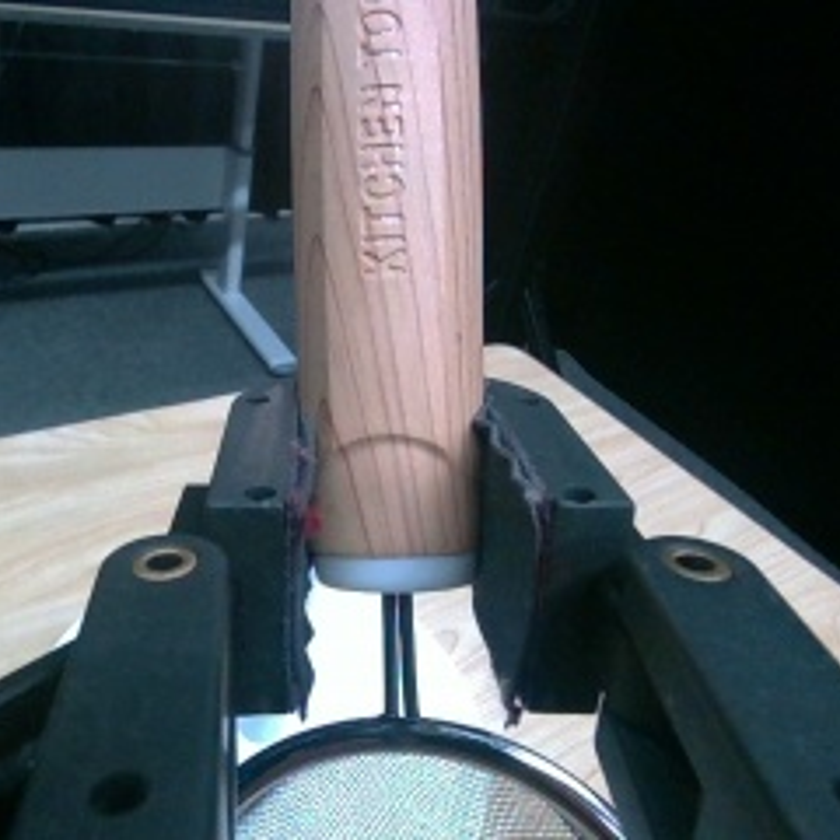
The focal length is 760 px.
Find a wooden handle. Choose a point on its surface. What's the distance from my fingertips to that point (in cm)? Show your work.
Where the fingertips would meet: at (382, 434), depth ≈ 11.2 cm
Wooden handle: at (383, 50), depth ≈ 9.2 cm
Ahead = object depth - fingertip depth = 9.2 - 11.2 = -2.0 cm
Right of the fingertips ≈ -0.2 cm
Down from the fingertips ≈ -4.7 cm
Distance = √(ahead² + right² + down²) = √((-2.0)² + (-0.2)² + (-4.7)²) = 5.1 cm
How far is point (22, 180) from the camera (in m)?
1.539
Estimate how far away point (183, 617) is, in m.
0.065
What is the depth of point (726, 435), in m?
1.280
